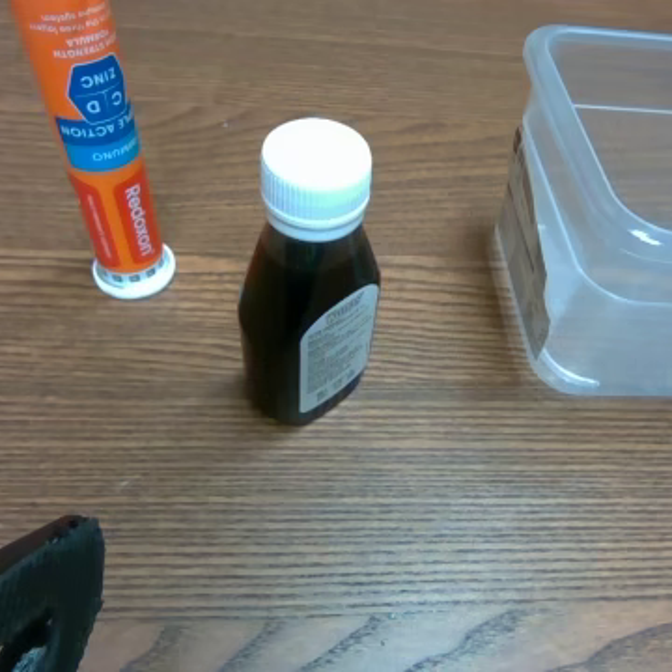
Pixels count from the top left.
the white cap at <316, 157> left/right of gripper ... left
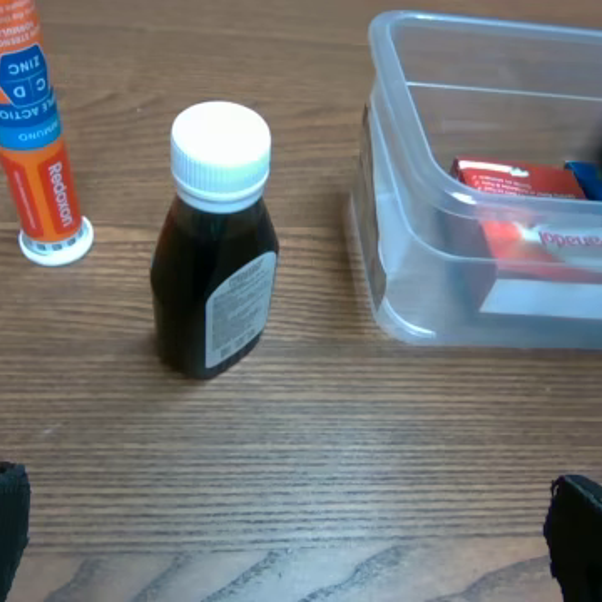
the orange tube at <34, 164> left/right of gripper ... left
